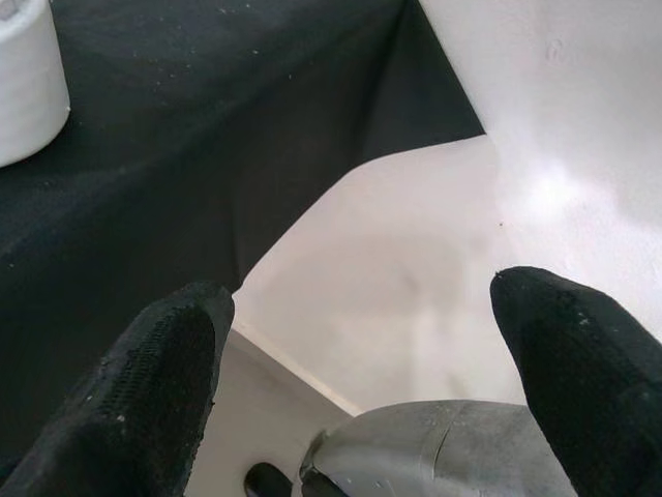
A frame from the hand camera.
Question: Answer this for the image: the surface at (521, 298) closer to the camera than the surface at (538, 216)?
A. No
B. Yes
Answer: B.

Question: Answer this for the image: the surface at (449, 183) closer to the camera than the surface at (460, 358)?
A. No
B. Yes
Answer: B.

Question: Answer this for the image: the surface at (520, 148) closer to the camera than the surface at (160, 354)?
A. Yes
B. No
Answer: B.

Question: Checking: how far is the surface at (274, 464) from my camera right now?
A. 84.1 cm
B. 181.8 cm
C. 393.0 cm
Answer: A.

